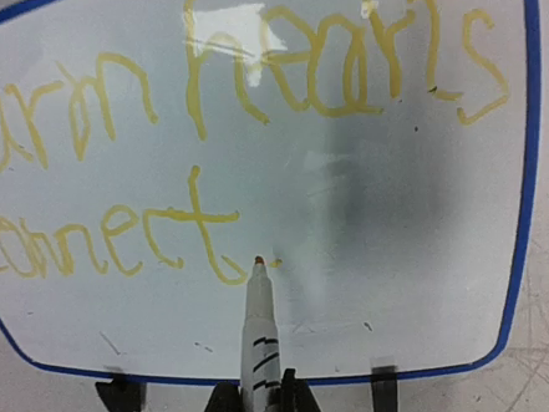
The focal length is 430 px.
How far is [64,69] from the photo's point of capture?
147 millimetres

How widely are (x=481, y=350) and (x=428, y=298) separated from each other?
51mm

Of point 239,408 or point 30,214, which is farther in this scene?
point 30,214

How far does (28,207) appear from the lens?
0.183m

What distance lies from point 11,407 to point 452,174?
0.339 meters

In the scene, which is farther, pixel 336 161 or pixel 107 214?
pixel 107 214

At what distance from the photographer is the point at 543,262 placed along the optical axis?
23.8 centimetres

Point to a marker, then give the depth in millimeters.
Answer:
(258, 320), 112 millimeters

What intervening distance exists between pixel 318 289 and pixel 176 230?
0.066m

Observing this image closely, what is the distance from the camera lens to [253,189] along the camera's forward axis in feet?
0.537

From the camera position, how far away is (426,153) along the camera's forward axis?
0.148m

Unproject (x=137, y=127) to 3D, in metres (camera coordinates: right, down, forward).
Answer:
(-0.052, -0.030, 0.156)

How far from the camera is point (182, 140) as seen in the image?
15.7cm

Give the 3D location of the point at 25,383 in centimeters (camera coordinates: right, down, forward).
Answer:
(-18.9, 14.0, 27.4)

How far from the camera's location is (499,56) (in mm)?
127

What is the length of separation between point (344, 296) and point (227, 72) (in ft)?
0.349

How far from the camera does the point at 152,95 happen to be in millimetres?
149

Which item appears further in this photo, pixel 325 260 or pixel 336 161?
pixel 325 260
